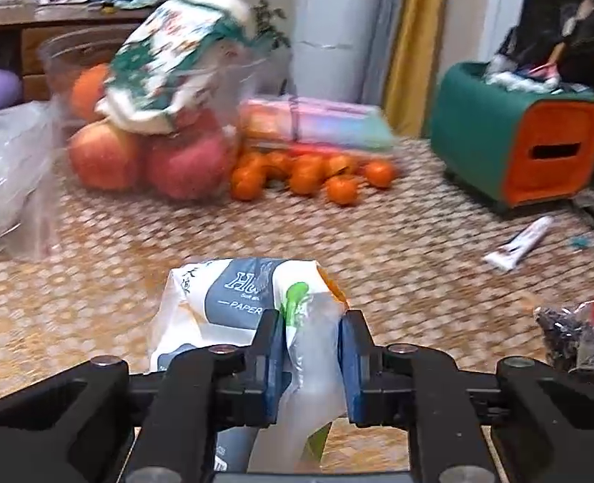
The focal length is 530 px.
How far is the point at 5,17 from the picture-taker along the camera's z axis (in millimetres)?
1335

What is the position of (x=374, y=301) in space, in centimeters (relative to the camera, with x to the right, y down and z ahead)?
(6.2, 4.9, 42.8)

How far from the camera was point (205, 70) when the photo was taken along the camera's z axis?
19.12 inches

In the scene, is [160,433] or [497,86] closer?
[160,433]

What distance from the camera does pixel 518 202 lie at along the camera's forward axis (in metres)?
0.570

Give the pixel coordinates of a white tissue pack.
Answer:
[245,312]

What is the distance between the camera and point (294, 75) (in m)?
1.762

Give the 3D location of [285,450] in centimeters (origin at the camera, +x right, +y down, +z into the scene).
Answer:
(-0.3, 5.9, 14.5)

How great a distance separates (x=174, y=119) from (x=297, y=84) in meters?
1.366

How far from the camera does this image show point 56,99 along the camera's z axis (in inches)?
18.05

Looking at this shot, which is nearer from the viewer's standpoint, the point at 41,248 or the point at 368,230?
the point at 41,248

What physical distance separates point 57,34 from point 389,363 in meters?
1.572

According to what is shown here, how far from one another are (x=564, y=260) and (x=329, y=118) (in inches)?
12.59

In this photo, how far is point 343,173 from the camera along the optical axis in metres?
0.585

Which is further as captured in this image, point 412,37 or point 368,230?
point 412,37

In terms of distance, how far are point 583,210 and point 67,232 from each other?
580 millimetres

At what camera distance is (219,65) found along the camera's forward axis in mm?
500

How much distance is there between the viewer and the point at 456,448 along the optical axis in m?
0.069
